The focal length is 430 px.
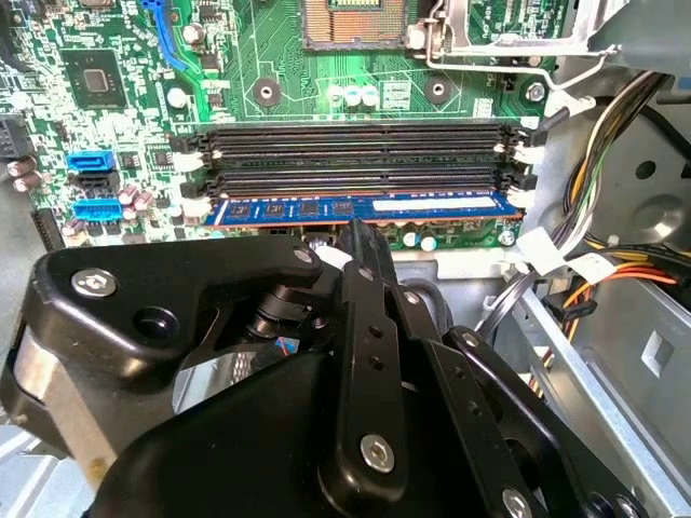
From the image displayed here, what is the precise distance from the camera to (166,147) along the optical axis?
196 mm

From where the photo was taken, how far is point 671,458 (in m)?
0.186

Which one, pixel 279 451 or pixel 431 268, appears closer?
pixel 279 451

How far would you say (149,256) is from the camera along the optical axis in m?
0.083

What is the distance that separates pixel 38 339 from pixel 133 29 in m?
0.155

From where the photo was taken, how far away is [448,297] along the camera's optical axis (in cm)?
26.0

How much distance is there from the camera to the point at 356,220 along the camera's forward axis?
156 mm

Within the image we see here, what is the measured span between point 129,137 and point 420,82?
133 millimetres

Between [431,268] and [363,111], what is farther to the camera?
[431,268]

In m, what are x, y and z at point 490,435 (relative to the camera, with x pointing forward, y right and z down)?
(0.077, 0.027, 0.032)

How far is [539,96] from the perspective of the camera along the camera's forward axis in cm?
18.7

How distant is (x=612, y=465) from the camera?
0.156 meters

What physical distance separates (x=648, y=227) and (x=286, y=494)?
25.6 cm

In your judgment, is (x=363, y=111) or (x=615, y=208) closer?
(x=363, y=111)

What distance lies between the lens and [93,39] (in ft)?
0.567

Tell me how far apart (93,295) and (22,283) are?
17.9cm

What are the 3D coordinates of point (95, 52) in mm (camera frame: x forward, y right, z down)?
(174, -103, -85)
